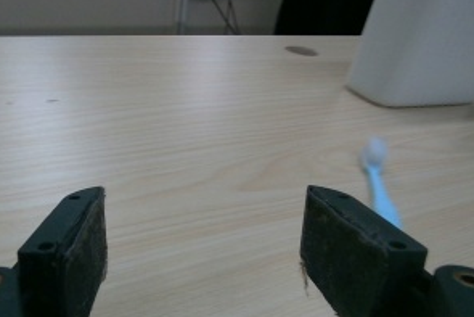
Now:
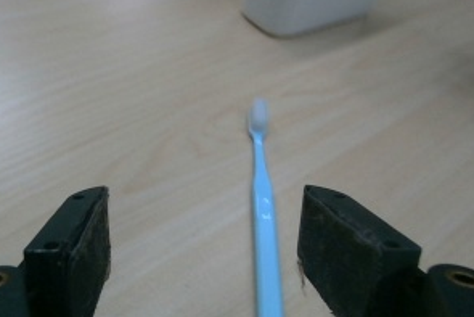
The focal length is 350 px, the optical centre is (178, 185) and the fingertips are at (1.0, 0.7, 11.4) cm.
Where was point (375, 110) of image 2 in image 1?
out of view
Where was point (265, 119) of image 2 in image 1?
[382, 158]
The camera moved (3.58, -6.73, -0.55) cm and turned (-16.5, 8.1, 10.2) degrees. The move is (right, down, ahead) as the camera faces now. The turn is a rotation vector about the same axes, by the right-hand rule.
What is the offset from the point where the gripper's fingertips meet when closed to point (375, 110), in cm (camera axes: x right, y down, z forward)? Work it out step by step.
In image 1: out of view, so can't triangulate
Depth by eye ≈ 28.5 cm
Right of the camera = (x - centre x) × depth / focal length = (375 - 178) × 28.5 / 350 = 16.0 cm
Down from the camera = (y - centre y) × depth / focal length = (110 - 185) × 28.5 / 350 = -6.1 cm
From the fingertips = (right, down, depth) - fingertips = (16.0, -6.1, 28.5) - (1.0, 0.7, 11.4) = (15.0, -6.8, 17.1) cm
Between the fingers? no
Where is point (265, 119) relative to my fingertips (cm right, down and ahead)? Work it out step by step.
In image 1: (382, 158)
Lens distortion: small
Without the rotation = (382, 158) rotated by (16.5, -8.1, -10.2) degrees = (316, 24)
Shift in y = 24 - 119 = -95 px
Pixels from centre = 24 - 185 = -161 px
Depth = (focal length × move down - pixels from centre × move ahead) / shift = (350 × (-6.73) - (-161) × (-0.55)) / (-95) = (-2355.5 - 88.55) / (-95) = -2444.05 / (-95) = 25.7 cm
Right of the camera = (x - centre x) × depth / focal length = (265 - 178) × 25.7 / 350 = 6.4 cm
Down from the camera = (y - centre y) × depth / focal length = (119 - 185) × 25.7 / 350 = -4.8 cm
From the fingertips = (right, down, depth) - fingertips = (6.4, -4.8, 25.7) - (1.0, 0.7, 11.4) = (5.4, -5.5, 14.3) cm
Between the fingers? no
